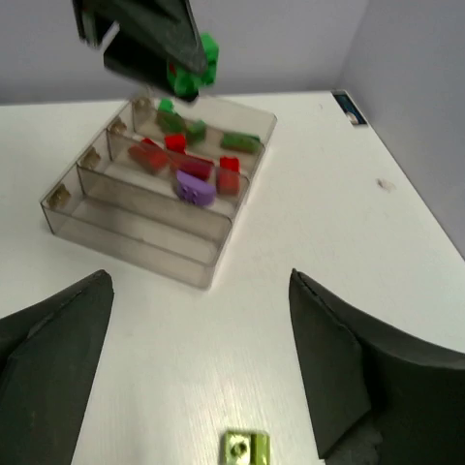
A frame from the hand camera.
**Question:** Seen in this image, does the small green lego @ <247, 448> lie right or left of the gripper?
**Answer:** right

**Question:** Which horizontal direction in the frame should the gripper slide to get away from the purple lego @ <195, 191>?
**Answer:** right

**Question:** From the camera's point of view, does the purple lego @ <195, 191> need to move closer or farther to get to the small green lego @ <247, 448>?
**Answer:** closer

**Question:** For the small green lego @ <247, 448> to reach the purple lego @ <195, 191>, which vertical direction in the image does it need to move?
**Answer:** up

